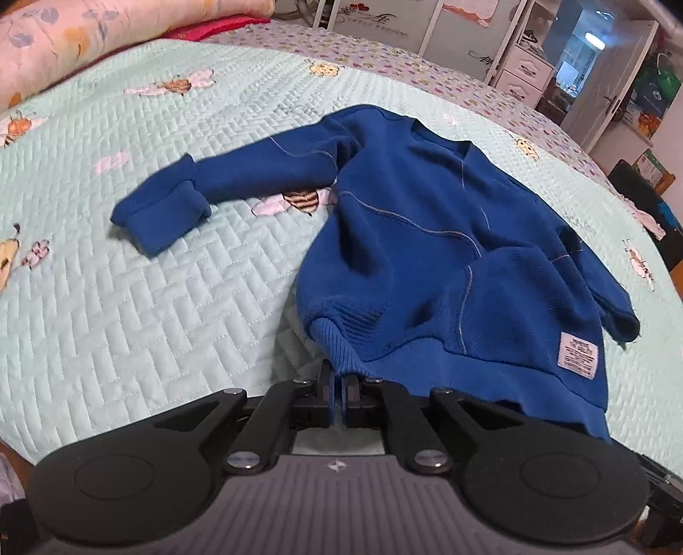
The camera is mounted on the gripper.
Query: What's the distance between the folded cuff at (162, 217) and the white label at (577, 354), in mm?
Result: 450 mm
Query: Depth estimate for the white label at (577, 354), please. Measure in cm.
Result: 27.2 cm
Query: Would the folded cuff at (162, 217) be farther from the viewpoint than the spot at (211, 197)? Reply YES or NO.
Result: NO
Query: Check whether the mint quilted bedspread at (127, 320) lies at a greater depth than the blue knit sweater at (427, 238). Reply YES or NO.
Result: NO
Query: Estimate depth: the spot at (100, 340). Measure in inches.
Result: 7.5 in
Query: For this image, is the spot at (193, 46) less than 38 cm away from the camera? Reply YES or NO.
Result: NO
